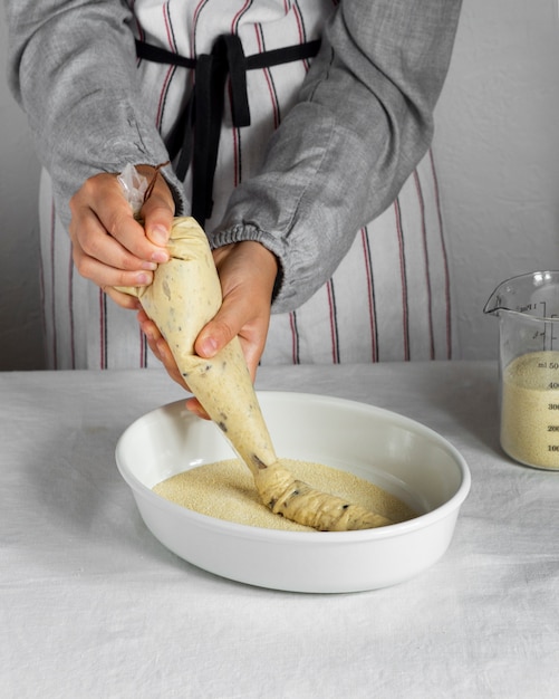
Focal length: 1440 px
**I'd like the distance from the camera to the piping bag.
a) 36.2 inches
b) 12.8 inches
c) 21.5 inches**
a) 36.2 inches

